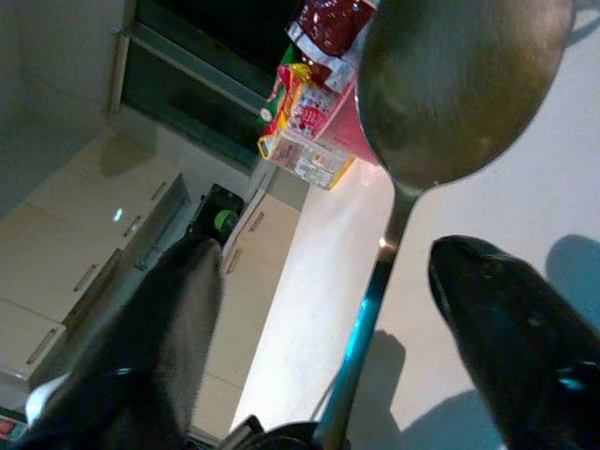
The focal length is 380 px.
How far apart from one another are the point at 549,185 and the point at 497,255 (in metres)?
0.13

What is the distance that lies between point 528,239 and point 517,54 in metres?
0.11

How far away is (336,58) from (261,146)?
204 millimetres

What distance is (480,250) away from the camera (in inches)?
3.44

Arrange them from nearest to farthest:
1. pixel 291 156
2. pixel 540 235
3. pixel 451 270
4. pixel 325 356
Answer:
pixel 451 270
pixel 540 235
pixel 325 356
pixel 291 156

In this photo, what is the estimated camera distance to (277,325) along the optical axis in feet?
1.63

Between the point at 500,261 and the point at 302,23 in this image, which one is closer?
the point at 500,261

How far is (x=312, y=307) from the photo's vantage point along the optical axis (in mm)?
401

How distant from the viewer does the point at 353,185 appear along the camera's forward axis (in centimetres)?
49.9

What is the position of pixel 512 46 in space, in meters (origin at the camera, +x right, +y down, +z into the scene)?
(0.053, -0.044, 0.095)

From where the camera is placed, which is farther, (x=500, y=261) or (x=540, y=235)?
(x=540, y=235)

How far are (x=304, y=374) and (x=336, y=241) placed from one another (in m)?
0.17

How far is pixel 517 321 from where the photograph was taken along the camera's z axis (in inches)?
2.59

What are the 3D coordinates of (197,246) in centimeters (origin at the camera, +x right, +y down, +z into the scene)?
(-2.5, 0.6, 9.3)

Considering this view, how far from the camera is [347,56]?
46.1cm

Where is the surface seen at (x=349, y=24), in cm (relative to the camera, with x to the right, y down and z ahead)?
(5.5, -22.4, 42.8)

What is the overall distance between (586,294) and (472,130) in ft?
0.28

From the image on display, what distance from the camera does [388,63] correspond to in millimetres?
99

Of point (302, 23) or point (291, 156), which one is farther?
point (291, 156)

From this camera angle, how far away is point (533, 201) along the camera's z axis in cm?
18.4

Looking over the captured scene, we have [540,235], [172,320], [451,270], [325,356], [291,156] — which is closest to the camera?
[172,320]

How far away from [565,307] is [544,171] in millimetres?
151

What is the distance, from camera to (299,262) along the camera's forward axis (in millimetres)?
553
